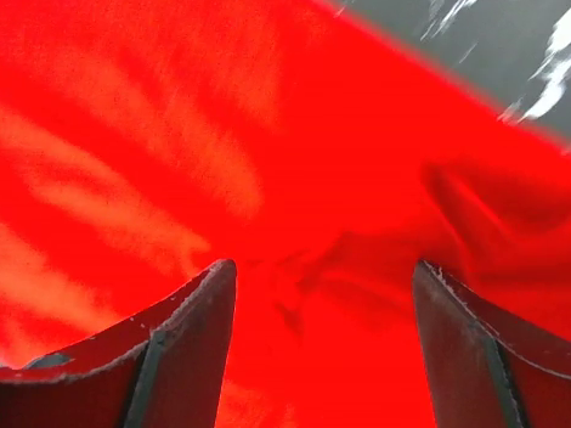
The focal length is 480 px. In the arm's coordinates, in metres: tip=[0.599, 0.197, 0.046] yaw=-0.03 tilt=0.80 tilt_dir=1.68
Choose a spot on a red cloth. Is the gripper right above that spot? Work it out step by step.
Red cloth: at (157, 112)
Spot straight below the gripper: (333, 256)
Offset right in the image ≈ -0.068 m
Offset up in the image ≈ 0.054 m
Image right, in the arm's axes = (cos(yaw), sin(yaw)) = (cos(-0.03), sin(-0.03)) = (1.000, -0.030)
Image up, in the arm's axes = (-sin(yaw), cos(yaw)) = (0.030, 1.000)
Move = offset right × image right + offset up × image up = -0.068 × (1.000, -0.030) + 0.054 × (0.030, 1.000) = (-0.066, 0.056) m
Target = tip + move = (0.599, 0.197) + (-0.066, 0.056) = (0.533, 0.253) m
Length of the move = √((-0.066)² + 0.056²) = 0.087 m
Lined up (within 0.02 m)? 0.087 ≥ 0.02, so no
